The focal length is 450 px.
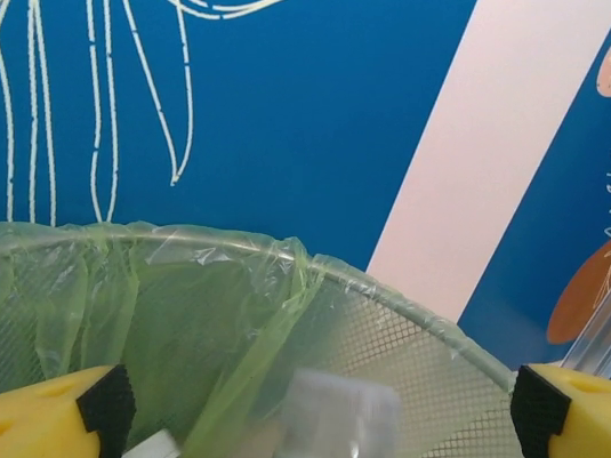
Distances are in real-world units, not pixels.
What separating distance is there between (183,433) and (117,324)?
85 mm

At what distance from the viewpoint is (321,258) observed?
232 mm

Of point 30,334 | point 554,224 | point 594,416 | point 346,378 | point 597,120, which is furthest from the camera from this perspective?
point 554,224

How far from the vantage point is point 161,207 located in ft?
0.69

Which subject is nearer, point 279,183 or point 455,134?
point 279,183

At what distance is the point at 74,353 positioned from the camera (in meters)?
0.20

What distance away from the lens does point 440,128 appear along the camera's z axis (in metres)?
0.26

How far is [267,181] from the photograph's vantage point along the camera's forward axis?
22.7 centimetres

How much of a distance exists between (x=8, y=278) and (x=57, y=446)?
0.12m

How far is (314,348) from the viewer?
236 millimetres

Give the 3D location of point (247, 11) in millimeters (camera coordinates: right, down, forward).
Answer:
(-24, -90, 183)

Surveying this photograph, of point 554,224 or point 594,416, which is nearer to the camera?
point 594,416

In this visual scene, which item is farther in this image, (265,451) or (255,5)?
(265,451)

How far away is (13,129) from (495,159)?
271 mm

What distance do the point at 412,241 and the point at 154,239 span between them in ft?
0.56

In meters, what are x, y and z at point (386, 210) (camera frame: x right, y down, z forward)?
(0.050, -0.011, 0.276)

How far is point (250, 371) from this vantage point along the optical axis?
0.24 meters

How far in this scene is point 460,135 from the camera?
27.3 centimetres

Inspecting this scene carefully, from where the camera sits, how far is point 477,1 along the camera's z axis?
0.23 meters

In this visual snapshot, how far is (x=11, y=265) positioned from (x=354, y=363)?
15.8cm

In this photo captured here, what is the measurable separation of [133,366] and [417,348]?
0.457ft

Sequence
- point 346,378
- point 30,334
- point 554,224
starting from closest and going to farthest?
point 30,334 → point 346,378 → point 554,224

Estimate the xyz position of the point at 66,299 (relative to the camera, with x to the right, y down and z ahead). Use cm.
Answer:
(-9.9, 2.9, 18.6)
